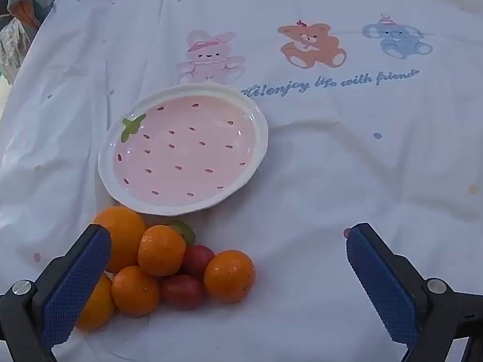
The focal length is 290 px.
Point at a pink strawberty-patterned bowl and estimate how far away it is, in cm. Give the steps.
Position in the image: (183, 148)
Edges: (102, 181), (265, 118)
Size in pixels = √((265 - 102)² + (181 - 118)²) = 175 px
Real size ≈ 19.8 cm
Depth = focal length · real size / size in pixels = 290 · 19.8 / 175 = 32.8 cm
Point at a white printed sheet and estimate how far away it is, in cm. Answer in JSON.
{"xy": [380, 161], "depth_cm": 28.0}
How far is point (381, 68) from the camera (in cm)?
37.2
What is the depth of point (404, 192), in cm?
25.1
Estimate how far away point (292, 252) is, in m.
0.234
